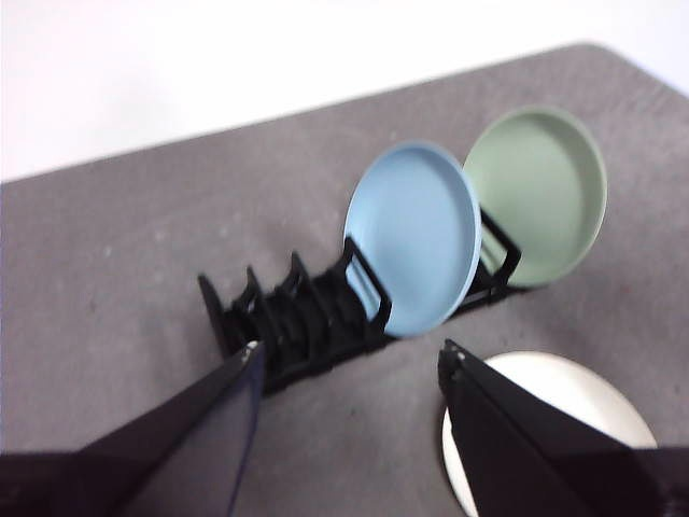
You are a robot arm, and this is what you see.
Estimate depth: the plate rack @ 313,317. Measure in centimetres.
55.2 centimetres

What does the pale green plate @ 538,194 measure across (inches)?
5.9 inches

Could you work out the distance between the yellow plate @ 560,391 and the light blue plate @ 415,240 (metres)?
0.219 metres

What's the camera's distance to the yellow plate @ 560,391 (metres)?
0.515 metres

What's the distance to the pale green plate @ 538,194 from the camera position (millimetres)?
571 millimetres

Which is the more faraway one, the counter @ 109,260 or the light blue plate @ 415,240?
the counter

